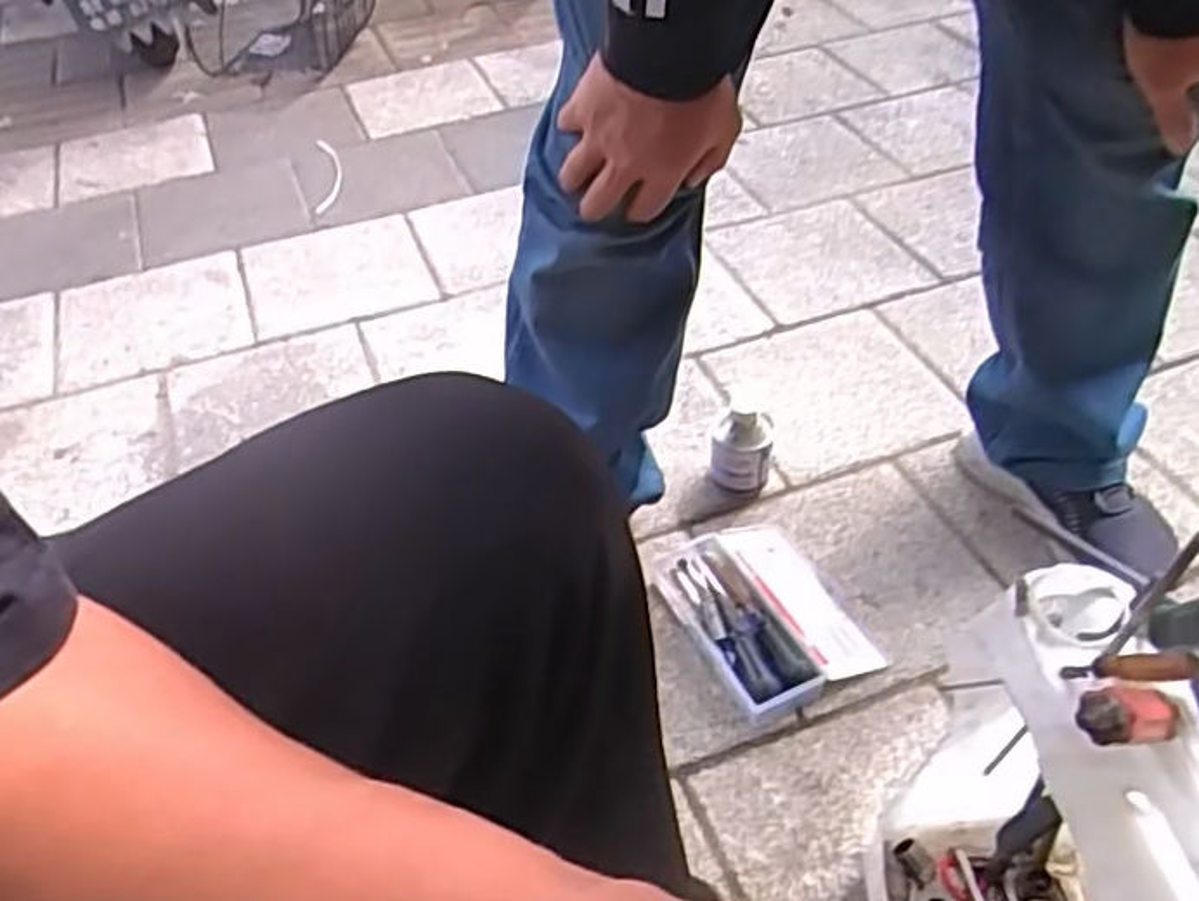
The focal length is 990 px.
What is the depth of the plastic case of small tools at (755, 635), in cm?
93.0
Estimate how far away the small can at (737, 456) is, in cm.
104.4
